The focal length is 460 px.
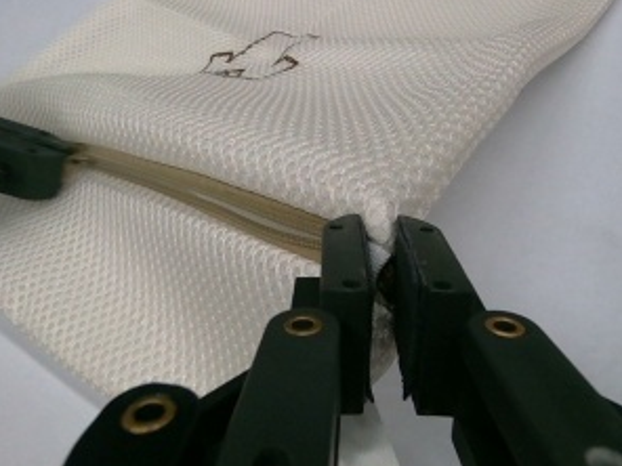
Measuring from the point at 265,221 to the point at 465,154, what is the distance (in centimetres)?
6.5

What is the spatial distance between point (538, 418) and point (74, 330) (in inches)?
5.98

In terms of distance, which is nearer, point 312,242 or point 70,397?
point 312,242

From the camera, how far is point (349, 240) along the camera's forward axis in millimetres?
92

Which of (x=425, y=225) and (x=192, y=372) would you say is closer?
(x=425, y=225)

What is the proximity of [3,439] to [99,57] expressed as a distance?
219mm

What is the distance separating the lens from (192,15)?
0.292m

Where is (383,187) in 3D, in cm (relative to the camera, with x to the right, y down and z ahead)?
(1.7, -1.1, 10.9)

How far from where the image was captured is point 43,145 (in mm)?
188

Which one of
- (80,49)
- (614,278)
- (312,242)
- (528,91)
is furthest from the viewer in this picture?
(80,49)

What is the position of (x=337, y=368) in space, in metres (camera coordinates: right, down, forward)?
(0.004, 0.018, 0.061)

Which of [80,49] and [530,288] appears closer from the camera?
[530,288]

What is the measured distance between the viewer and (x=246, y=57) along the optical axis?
0.257 metres

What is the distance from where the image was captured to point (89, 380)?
14.2cm

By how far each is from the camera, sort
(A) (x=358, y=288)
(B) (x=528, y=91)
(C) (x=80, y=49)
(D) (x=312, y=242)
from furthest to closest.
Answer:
(C) (x=80, y=49)
(B) (x=528, y=91)
(D) (x=312, y=242)
(A) (x=358, y=288)

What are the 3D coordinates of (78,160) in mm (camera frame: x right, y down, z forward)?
(-97, -30, 196)

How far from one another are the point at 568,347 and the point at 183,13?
0.284 meters

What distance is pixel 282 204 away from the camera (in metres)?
0.130

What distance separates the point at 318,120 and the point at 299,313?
0.103 metres

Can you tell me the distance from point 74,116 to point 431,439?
0.185m

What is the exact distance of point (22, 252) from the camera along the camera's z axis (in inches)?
7.28

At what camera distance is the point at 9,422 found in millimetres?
157

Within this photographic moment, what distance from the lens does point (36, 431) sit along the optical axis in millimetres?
153
